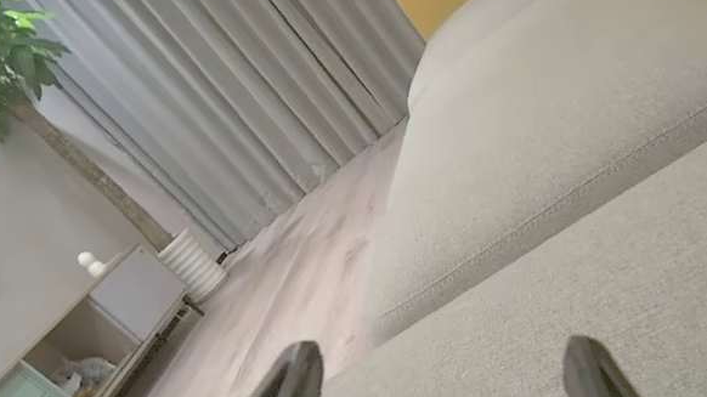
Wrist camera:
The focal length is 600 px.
- Need the farther of the point at <556, 64> and the point at <186, 298> from the camera. Answer in a sentence.
- The point at <186, 298> lies farther out.
- Depth to the point at <391, 145>, please. Tell me briefly.
- About 3.41 metres.
- depth of the point at <243, 41>
Tell me briefly.
- 3.91 metres, roughly.
